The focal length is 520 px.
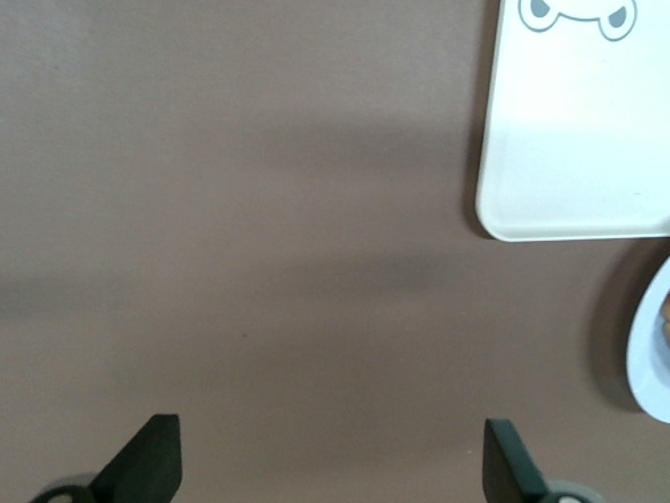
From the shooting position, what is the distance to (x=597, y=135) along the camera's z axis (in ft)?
1.307

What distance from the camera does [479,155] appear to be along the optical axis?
38.0 cm

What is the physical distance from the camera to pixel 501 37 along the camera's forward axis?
1.149 feet

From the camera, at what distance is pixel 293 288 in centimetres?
37.4

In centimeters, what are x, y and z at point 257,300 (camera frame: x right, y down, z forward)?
(-5.5, 3.4, 36.9)

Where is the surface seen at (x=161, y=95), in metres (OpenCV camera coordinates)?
(-0.104, -0.094, 0.315)

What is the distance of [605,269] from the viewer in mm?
444

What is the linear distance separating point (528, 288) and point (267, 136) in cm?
25.0

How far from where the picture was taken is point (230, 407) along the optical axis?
15.32 inches

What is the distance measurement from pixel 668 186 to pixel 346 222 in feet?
0.964

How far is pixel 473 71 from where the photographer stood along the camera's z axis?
35.9 cm

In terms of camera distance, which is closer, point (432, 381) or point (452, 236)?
point (452, 236)

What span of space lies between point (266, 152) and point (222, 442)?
0.221 meters

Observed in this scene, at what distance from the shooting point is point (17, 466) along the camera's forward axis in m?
0.361

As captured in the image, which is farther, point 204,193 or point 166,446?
point 204,193

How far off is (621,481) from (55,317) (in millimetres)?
568

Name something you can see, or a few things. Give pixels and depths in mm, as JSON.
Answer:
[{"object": "plate", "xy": [645, 359], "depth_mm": 449}]

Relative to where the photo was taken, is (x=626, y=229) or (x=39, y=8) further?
(x=626, y=229)
